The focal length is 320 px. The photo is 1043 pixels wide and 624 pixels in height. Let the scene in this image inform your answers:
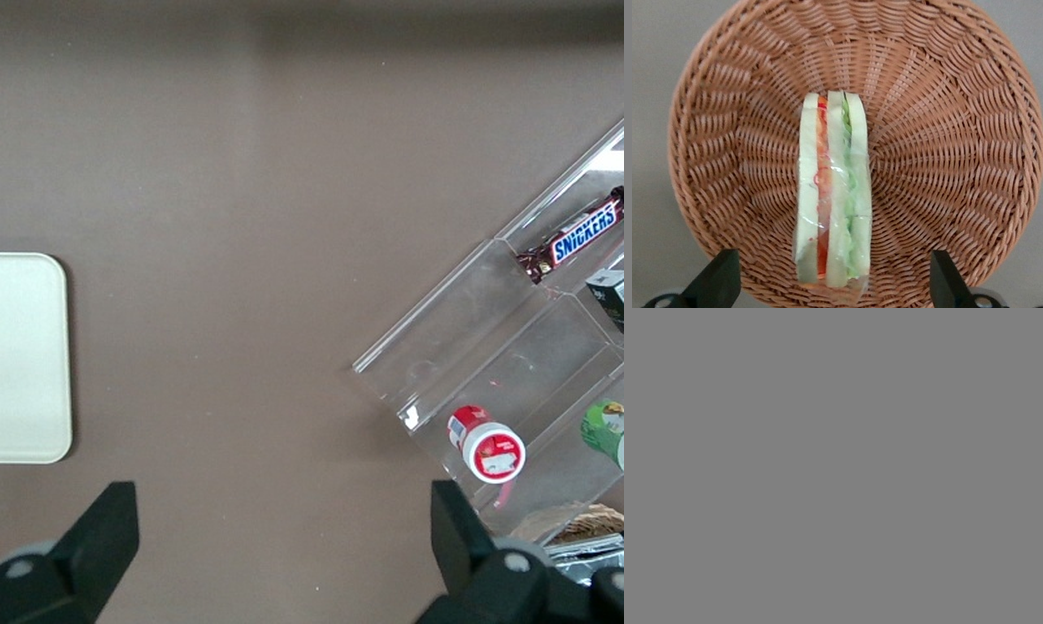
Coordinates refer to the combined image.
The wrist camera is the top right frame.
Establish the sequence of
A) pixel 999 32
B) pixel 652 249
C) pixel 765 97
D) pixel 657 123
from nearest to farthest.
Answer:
pixel 999 32
pixel 765 97
pixel 657 123
pixel 652 249

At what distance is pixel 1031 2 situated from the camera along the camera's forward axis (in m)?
0.26

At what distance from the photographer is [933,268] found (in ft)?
0.44

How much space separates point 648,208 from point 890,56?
0.927 feet

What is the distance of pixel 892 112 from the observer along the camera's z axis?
0.28 metres

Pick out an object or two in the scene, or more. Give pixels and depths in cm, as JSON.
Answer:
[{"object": "round reddish-brown basket", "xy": [951, 114], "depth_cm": 27.4}, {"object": "sandwich", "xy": [832, 189], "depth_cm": 21.3}]

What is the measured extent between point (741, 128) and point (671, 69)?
0.08m

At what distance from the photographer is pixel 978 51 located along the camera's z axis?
0.746ft

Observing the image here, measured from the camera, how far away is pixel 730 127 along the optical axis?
0.970ft

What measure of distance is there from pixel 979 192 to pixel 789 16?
0.22m

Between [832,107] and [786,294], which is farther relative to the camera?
[786,294]

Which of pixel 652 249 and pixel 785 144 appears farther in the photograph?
pixel 652 249

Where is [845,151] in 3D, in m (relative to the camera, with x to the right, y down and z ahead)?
(0.006, -0.002, 0.231)

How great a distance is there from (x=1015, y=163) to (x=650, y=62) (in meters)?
0.33

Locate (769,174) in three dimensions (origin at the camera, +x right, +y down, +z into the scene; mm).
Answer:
(-61, 19, 300)

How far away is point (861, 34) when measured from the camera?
0.27 metres

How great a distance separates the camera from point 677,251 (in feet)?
1.15

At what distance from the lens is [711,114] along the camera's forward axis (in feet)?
0.91
